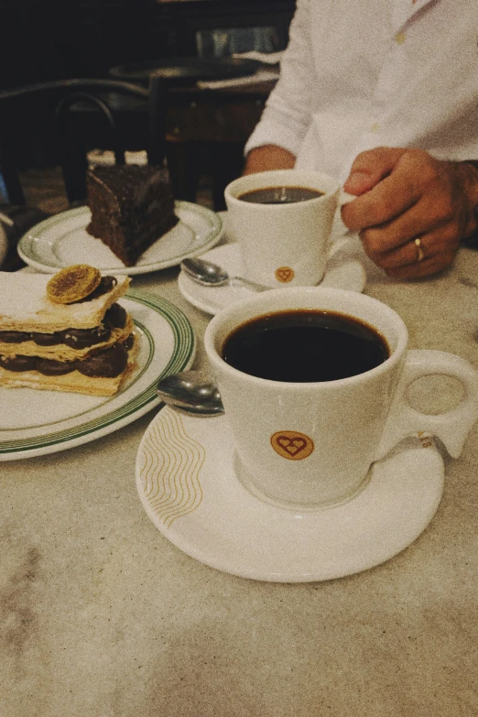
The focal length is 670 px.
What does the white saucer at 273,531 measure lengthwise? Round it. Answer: 13 centimeters
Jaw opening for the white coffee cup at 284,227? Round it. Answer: 8 centimeters
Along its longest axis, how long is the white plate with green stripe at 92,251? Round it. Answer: 18 centimeters
